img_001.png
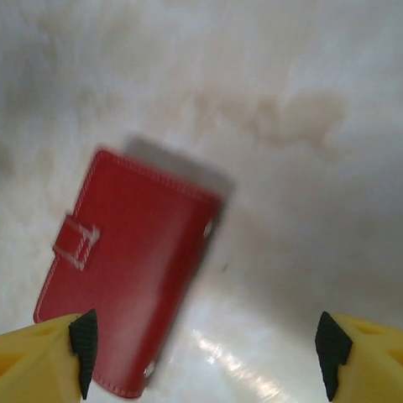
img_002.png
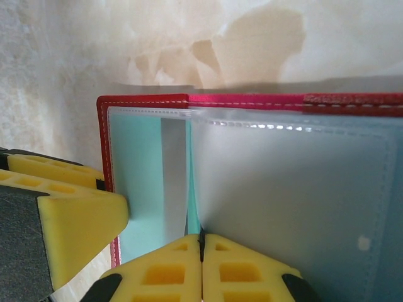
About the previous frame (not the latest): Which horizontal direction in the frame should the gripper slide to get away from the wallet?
right
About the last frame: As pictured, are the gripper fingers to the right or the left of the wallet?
left
